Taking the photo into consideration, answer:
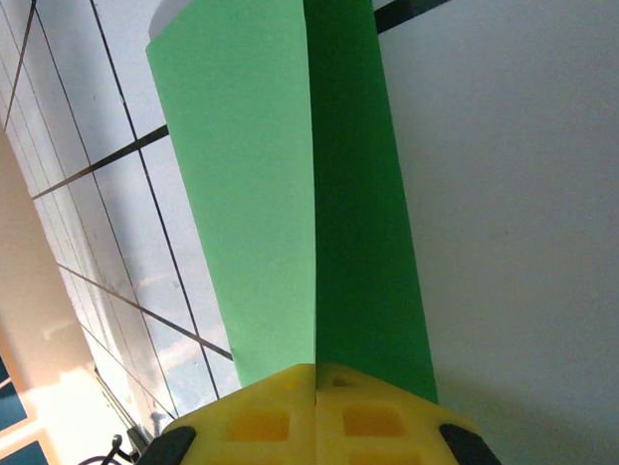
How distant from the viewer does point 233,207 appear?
0.412 ft

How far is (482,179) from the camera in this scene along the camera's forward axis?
0.216 ft

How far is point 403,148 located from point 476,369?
46 millimetres

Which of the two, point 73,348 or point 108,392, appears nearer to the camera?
point 108,392

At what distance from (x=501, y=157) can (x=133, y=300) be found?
27.8 centimetres

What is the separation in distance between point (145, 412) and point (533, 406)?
430 millimetres

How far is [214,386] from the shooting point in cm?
20.7

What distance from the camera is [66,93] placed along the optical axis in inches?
9.63

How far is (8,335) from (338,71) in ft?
2.40

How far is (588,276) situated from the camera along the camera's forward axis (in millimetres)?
58

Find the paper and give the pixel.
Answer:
(246, 195)

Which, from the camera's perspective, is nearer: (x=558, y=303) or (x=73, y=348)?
(x=558, y=303)

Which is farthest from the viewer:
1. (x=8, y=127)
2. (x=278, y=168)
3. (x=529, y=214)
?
(x=8, y=127)

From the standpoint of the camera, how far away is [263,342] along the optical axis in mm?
140

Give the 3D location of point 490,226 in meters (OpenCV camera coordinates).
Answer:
(0.031, -0.001, 0.067)

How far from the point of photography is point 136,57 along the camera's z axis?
15.0 cm

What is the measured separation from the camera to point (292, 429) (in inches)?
2.46

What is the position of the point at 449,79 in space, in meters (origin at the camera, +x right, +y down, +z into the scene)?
(0.023, -0.025, 0.065)
